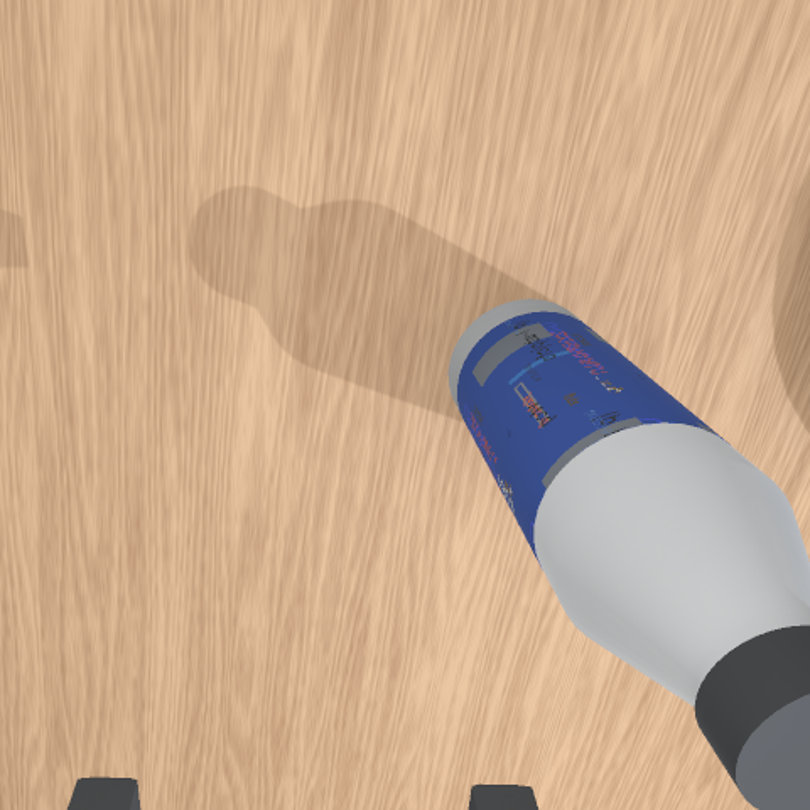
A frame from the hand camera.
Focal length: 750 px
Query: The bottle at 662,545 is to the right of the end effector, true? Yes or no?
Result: yes
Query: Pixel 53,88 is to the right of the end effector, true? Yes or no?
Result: no
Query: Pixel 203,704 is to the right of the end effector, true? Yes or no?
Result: no
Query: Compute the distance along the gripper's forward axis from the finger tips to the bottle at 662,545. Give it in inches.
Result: Something like 1.7 inches.
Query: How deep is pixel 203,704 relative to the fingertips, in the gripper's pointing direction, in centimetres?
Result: Around 17.1 centimetres to go.
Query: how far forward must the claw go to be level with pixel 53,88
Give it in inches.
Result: Estimated 6.6 inches.
